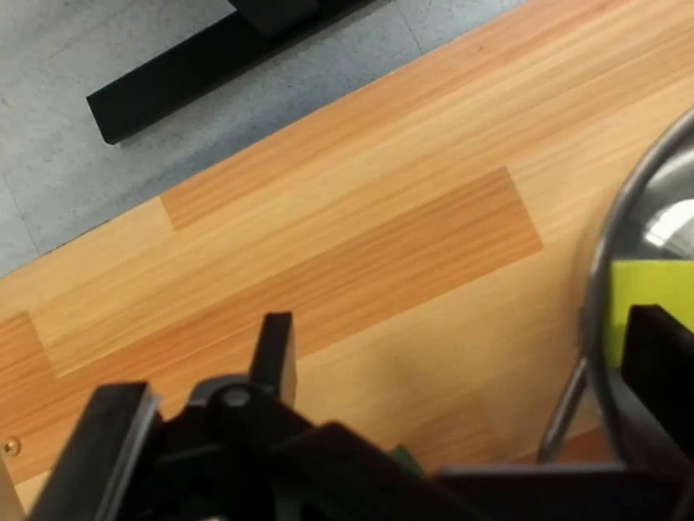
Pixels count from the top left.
How far back from the lens is pixel [533, 446], in cm? -> 21.1 centimeters
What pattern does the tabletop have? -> Wood-grain planks in lighter and darker tones
which one closer to camera, pixel [57, 393] or the yellow block @ [676, 291]? -> The yellow block @ [676, 291]
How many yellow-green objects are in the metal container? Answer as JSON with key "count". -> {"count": 1}
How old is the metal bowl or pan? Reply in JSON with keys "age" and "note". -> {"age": null, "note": "can't tell from the photo"}
